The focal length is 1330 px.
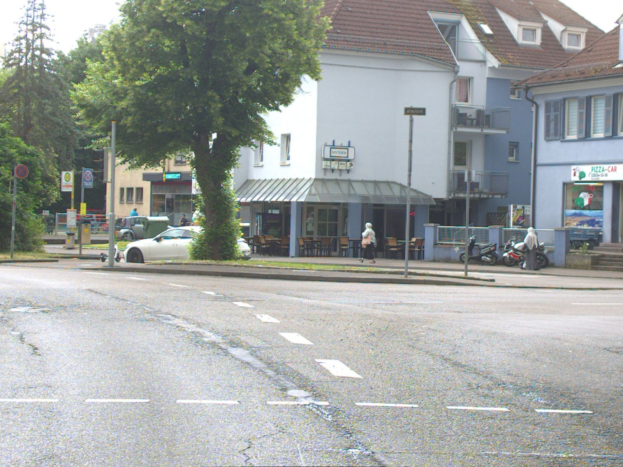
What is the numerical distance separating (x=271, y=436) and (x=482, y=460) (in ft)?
4.75

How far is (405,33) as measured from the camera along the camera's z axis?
58846mm

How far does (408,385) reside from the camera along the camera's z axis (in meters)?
12.0

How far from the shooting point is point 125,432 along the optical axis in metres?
9.00

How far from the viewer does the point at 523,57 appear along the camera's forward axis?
60.5 metres

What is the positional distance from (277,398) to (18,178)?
34.7 m

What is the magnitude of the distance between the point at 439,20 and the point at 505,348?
46206 millimetres

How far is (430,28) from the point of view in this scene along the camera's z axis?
5995cm

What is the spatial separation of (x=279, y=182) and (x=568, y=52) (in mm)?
15039

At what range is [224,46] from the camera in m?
37.4

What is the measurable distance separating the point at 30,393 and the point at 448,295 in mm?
17859

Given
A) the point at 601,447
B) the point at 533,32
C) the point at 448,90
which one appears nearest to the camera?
the point at 601,447

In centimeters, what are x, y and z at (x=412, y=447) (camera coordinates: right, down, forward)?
(65, 138, 863)

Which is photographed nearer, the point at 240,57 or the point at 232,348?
the point at 232,348

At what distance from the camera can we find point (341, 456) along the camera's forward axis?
8378 millimetres

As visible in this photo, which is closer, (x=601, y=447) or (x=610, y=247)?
(x=601, y=447)

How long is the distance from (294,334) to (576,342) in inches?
146

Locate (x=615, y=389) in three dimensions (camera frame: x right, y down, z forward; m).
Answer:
(2.81, 1.43, 12.34)

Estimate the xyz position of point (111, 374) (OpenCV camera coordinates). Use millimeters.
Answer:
(-1836, 1287, 12269)

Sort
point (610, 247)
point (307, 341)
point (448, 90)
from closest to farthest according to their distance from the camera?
point (307, 341)
point (610, 247)
point (448, 90)

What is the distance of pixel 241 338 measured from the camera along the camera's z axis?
16000 mm

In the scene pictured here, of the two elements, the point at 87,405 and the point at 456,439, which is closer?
the point at 456,439

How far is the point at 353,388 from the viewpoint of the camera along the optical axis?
1155 centimetres
